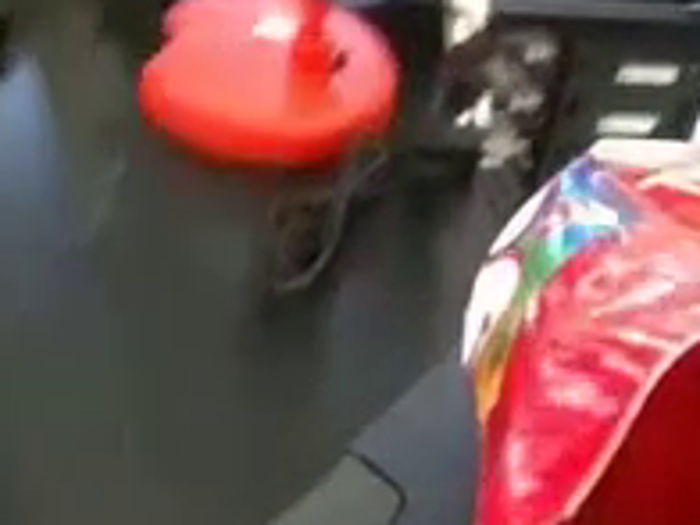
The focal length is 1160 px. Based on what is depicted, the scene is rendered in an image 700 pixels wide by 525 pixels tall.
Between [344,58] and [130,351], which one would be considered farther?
[344,58]

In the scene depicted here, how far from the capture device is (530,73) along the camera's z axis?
791 mm

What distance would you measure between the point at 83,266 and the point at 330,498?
484 mm

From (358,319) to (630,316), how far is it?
47.3 centimetres

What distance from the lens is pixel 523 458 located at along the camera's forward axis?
0.070 meters

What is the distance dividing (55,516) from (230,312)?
0.126 metres

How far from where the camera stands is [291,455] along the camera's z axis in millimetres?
480

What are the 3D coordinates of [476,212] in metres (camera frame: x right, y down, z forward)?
(0.069, -0.027, 0.614)

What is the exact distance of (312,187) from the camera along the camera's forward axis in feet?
1.981

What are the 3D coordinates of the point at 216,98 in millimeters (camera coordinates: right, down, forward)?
(-69, -87, 612)

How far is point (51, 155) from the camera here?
59.2 cm

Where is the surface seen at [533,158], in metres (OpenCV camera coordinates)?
(0.131, -0.073, 0.805)

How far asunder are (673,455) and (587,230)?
0.019 meters

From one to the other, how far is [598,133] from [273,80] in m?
0.294

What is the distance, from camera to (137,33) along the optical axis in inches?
11.73

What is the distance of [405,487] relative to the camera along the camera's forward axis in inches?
2.77

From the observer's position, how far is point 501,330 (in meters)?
0.081

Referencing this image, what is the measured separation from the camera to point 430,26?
0.732 metres
